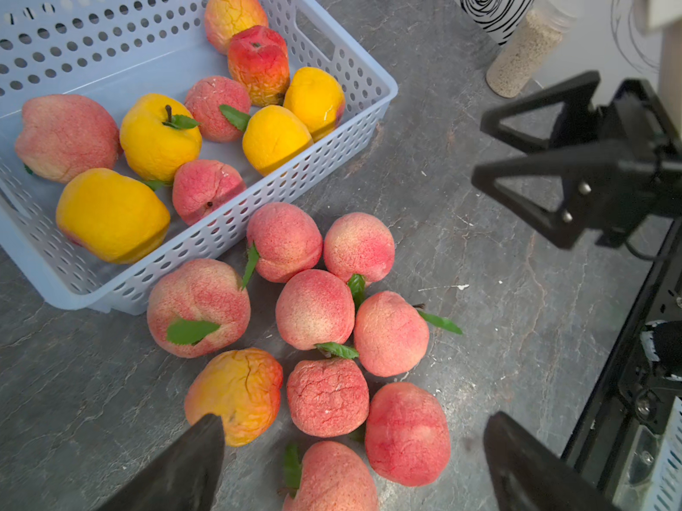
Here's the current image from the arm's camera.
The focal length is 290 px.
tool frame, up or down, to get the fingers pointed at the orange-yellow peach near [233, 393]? Down.
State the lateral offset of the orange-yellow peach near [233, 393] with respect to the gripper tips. Left: 83mm.
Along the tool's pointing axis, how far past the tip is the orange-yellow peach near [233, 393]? 79mm.
